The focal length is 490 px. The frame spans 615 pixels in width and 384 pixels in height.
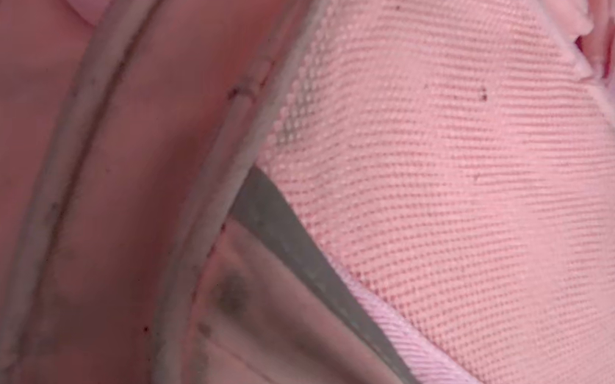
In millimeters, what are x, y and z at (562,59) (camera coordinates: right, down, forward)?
(68, -33, 136)

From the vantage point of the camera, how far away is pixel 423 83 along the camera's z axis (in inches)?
4.25

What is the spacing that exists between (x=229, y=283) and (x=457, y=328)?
62 mm

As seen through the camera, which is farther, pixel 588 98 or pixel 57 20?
pixel 588 98

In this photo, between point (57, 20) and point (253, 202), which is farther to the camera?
point (57, 20)

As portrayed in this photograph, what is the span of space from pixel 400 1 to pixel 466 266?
60 millimetres

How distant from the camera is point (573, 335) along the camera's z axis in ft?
0.49

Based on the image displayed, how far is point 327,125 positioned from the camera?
0.10 metres

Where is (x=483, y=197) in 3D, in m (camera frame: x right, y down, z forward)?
(0.042, 0.001, 0.123)

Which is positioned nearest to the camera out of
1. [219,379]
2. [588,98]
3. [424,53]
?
[219,379]

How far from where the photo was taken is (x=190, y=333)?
8.4 centimetres

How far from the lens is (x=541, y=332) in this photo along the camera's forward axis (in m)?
0.14

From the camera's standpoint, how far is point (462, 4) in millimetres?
111

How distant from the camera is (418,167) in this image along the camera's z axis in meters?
0.11

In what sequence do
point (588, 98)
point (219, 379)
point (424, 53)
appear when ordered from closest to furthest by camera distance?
point (219, 379) → point (424, 53) → point (588, 98)

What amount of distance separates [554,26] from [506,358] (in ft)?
0.27

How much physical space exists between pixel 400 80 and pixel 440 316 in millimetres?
51

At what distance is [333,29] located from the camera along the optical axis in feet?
0.31

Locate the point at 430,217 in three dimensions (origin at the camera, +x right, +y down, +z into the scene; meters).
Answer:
(0.027, 0.005, 0.113)

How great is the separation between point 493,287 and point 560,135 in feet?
0.15

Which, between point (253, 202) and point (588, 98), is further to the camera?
point (588, 98)

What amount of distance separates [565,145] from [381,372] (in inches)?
3.27

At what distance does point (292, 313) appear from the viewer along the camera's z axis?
0.299 feet
